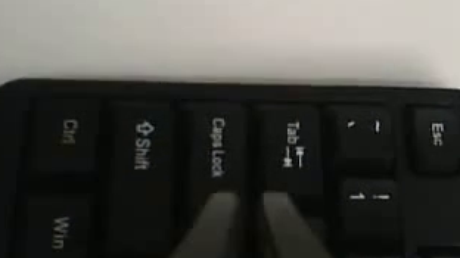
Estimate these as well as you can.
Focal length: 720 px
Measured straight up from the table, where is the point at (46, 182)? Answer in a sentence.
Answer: It's 0.6in up.
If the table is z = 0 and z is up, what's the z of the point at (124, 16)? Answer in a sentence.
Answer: Its height is 0.0in.
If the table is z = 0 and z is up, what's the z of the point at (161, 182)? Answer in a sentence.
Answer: It's 0.8in up.
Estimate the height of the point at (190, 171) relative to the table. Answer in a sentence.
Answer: It's 0.8in up.
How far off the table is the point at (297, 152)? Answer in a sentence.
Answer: It's 0.8in up.
